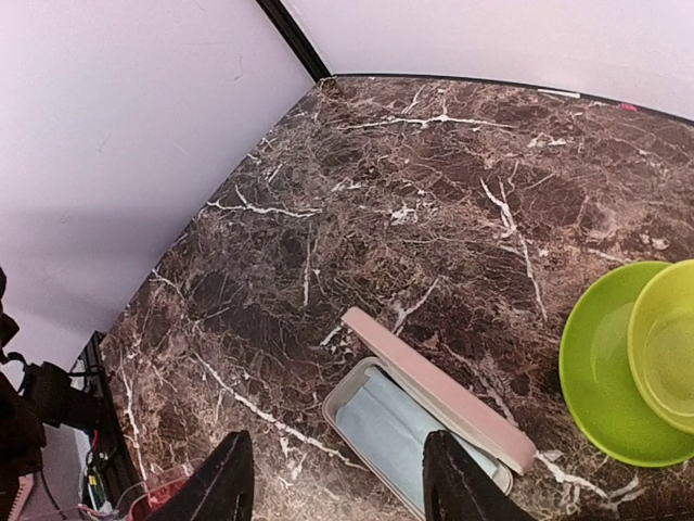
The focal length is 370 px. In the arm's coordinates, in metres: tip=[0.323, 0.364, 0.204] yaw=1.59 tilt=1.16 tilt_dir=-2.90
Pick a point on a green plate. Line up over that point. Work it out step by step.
Green plate: at (607, 369)
Spot straight below the gripper: (460, 476)
Error right in the picture: about 0.122 m
Error up in the picture: about 0.051 m
Picture right, in the arm's axes = (cos(yaw), sin(yaw)) = (cos(1.59), sin(1.59)) = (-0.019, 1.000)
Picture up, in the arm's axes = (-sin(yaw), cos(yaw)) = (-1.000, -0.019)
Move = error right * picture right + error up * picture up = 0.122 * (-0.019, 1.000) + 0.051 * (-1.000, -0.019) = (-0.053, 0.121) m
Target = tip + move = (0.323, 0.364) + (-0.053, 0.121) = (0.270, 0.485) m
Length of the move = sqrt((-0.053)^2 + 0.121^2) = 0.132 m
Lined up to begin with (within 0.02 m)? 0.132 >= 0.02, so no
